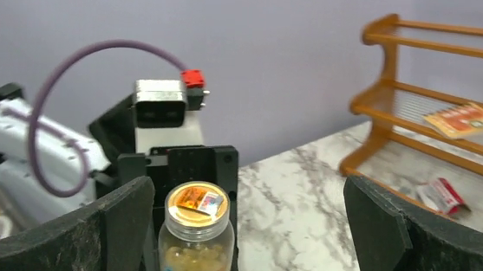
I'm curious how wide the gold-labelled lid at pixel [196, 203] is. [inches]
About 1.5 inches
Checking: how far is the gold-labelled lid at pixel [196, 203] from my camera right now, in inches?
About 8.1 inches
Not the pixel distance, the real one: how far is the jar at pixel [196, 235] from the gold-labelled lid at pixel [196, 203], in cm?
About 1.9 centimetres
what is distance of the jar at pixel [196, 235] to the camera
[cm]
About 19.8 centimetres
